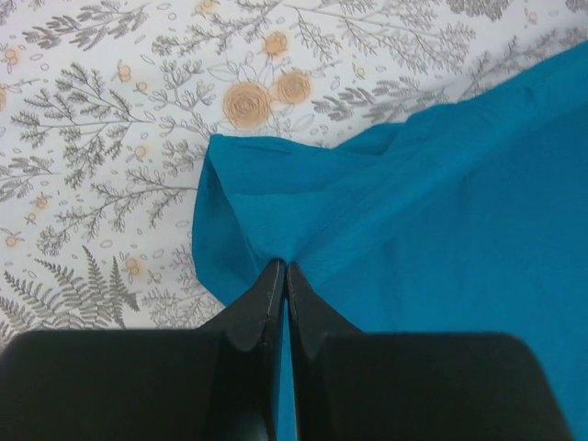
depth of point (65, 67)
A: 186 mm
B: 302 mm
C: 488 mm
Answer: B
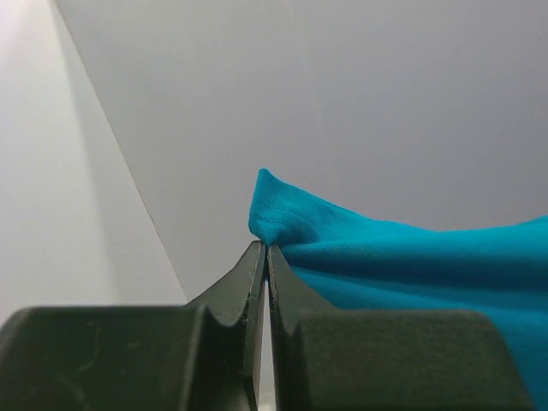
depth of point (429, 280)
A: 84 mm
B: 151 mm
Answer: B
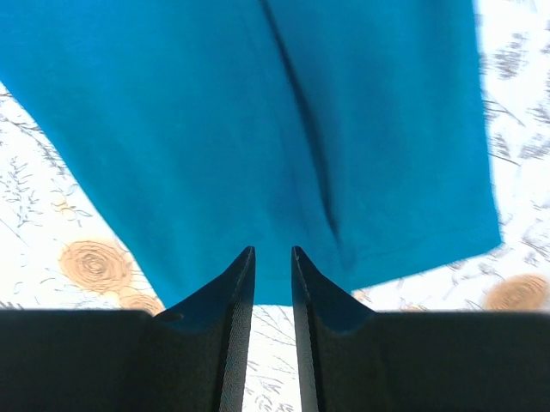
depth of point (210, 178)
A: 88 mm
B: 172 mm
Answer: B
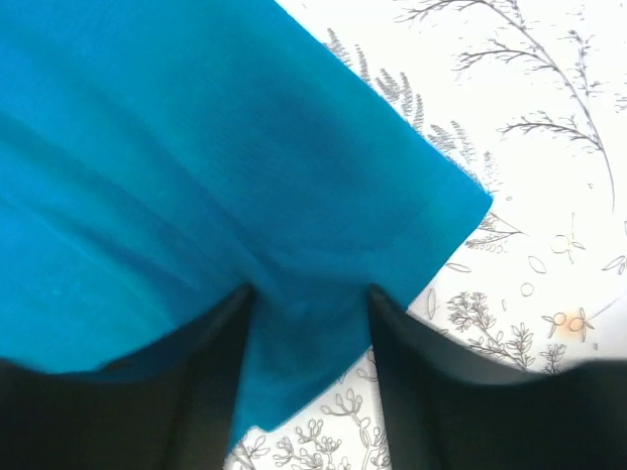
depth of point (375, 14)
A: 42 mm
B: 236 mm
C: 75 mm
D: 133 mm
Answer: D
